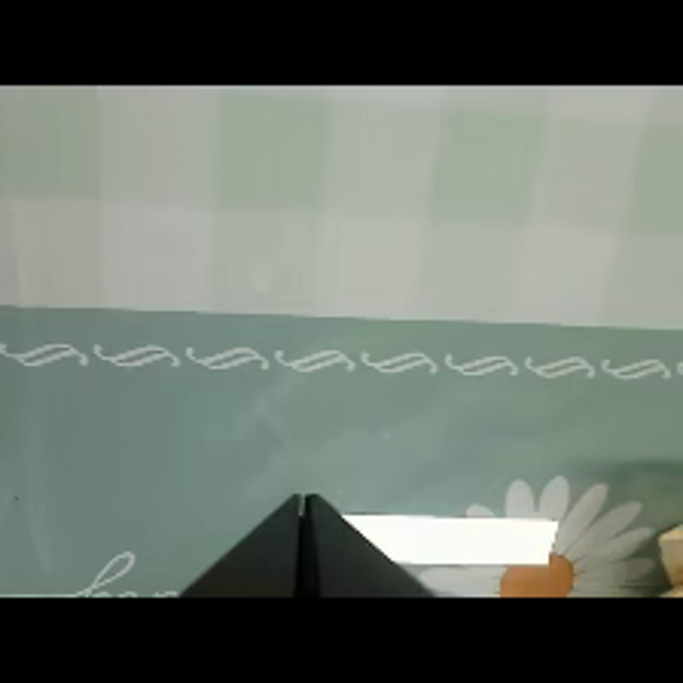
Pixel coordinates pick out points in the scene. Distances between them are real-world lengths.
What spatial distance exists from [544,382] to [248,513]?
15.0 cm

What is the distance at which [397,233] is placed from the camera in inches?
11.21

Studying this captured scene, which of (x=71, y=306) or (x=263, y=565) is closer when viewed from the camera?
(x=263, y=565)

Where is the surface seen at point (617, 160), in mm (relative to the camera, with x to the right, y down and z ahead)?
(130, -89, 284)

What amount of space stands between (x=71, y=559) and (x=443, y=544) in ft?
0.594

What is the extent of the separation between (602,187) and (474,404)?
0.106 m

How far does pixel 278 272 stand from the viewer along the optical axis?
28.5cm

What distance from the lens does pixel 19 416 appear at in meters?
0.294

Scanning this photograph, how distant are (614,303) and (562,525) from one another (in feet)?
0.392

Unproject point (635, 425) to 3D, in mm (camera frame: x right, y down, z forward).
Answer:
(164, 22, 339)

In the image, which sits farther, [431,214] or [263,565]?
[431,214]

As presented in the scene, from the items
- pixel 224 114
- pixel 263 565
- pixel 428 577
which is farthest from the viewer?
pixel 428 577

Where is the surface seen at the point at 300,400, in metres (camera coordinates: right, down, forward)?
(0.002, 0.010, 0.311)

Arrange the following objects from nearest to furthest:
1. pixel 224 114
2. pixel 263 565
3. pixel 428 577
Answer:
pixel 263 565, pixel 224 114, pixel 428 577

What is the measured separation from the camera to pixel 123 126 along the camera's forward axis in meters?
0.254

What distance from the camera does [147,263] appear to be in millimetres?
276

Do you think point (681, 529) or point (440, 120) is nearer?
point (440, 120)

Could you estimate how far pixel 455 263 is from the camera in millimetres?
292

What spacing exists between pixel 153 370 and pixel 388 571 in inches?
6.94

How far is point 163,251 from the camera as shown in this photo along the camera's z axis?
27.5cm

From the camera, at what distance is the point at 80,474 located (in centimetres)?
31.1

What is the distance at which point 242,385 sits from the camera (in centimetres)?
30.4

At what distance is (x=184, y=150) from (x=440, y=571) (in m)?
0.240
